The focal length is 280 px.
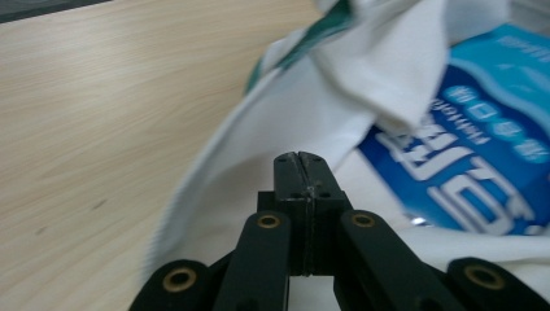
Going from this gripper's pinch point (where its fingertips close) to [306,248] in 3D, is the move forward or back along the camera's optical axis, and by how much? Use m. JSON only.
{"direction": "back", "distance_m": 0.034}

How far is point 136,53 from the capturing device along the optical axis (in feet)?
0.86

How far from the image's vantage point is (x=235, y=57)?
10.92 inches

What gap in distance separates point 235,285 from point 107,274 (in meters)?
0.16

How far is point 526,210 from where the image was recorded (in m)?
0.14

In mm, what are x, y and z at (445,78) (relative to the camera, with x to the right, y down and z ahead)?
(106, -48, 175)

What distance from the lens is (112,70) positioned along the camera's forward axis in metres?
0.25

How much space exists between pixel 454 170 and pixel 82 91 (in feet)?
0.90

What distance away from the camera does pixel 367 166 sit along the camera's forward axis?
151 mm

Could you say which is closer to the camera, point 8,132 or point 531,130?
point 531,130

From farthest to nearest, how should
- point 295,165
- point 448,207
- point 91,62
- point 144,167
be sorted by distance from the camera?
point 91,62 > point 144,167 > point 448,207 > point 295,165

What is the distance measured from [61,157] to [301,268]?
0.676 feet

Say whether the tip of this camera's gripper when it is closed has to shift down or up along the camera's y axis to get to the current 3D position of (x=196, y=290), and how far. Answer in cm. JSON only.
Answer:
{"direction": "down", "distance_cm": 1.8}

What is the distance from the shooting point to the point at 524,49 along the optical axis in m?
0.19

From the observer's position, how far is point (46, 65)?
239mm

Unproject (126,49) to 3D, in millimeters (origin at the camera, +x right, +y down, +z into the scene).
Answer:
(-139, -99, 262)

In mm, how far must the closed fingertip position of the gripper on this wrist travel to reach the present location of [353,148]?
57

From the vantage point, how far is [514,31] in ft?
0.67

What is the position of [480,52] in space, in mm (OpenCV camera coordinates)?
(139, -70, 189)

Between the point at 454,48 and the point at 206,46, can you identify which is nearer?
the point at 454,48

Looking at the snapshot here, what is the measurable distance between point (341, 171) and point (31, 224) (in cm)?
19.6

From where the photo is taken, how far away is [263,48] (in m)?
0.29

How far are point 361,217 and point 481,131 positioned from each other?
12.7 centimetres

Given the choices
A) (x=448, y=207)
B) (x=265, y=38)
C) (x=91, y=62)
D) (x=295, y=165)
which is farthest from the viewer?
(x=265, y=38)

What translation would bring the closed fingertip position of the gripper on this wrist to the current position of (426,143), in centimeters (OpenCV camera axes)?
(7.2, -1.4, 3.8)

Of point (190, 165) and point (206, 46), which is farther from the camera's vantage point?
point (206, 46)

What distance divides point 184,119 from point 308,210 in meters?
0.18
